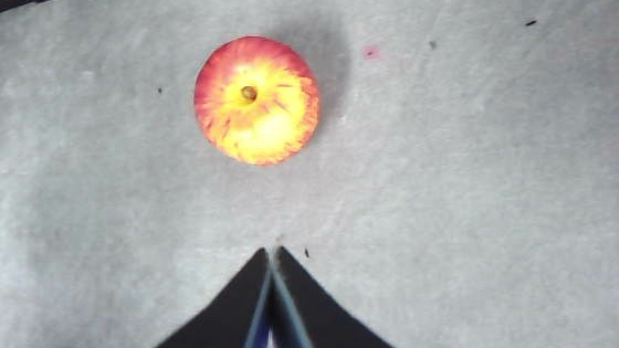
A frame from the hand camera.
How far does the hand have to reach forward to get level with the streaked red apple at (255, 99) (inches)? 6 inches
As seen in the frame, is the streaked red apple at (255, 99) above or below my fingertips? above
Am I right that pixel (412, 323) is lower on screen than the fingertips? yes
